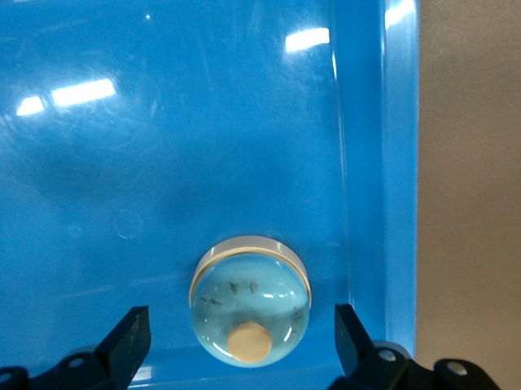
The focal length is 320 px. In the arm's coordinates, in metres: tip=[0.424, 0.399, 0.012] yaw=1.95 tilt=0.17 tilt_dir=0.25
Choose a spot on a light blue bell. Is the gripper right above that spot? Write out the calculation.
Light blue bell: pixel (251, 301)
Going straight down, the gripper lands at: (241, 310)
Error right in the image ≈ 0.007 m
Error up in the image ≈ 0.020 m
Image right, in the arm's axes = (cos(yaw), sin(yaw)) = (cos(1.95), sin(1.95)) = (-0.370, 0.929)
Image up, in the arm's axes = (-sin(yaw), cos(yaw)) = (-0.929, -0.370)
Move = error right * image right + error up * image up = 0.007 * (-0.370, 0.929) + 0.020 * (-0.929, -0.370) = (-0.021, -0.001) m
Goal = tip + move = (0.424, 0.399) + (-0.021, -0.001) = (0.403, 0.398) m
Length of the move = sqrt((-0.021)^2 + (-0.001)^2) = 0.021 m
Lined up (within 0.02 m)? 0.021 >= 0.02, so no
